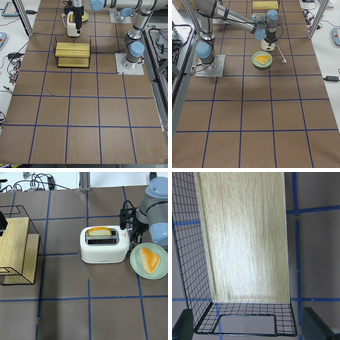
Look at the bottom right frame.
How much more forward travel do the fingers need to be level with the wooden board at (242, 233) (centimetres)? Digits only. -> 18.3
